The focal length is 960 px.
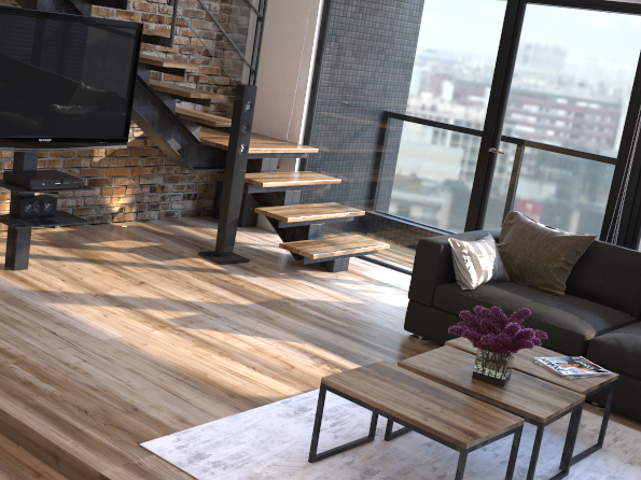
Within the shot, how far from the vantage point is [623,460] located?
4214 millimetres

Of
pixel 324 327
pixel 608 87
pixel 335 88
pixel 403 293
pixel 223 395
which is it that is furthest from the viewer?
pixel 335 88

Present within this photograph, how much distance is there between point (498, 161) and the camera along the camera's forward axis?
6.48 metres

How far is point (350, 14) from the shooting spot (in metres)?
7.12

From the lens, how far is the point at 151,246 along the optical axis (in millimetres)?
6591

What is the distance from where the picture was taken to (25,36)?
5.04 metres

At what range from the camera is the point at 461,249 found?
17.4 feet

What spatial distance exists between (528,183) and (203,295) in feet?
7.52

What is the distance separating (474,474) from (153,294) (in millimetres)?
2398

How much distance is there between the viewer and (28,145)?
525cm

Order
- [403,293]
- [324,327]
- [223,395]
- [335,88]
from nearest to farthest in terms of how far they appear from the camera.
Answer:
[223,395] < [324,327] < [403,293] < [335,88]

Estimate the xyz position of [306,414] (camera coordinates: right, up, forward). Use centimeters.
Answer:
(-6, -76, 415)

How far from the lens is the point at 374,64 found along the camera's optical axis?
702 cm

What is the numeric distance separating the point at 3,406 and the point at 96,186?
131 inches

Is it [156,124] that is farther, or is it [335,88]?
[335,88]

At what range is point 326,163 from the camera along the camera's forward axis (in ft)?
24.2

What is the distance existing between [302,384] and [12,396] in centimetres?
134

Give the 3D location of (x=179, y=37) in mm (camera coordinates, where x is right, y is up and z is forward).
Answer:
(-1064, 1530, 7144)

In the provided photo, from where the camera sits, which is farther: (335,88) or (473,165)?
(335,88)

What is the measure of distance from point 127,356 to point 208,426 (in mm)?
806

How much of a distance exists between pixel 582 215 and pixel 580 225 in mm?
64

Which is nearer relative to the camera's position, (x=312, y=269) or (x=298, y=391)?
(x=298, y=391)

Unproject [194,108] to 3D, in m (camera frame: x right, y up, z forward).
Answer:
(-0.99, 1.04, 7.45)
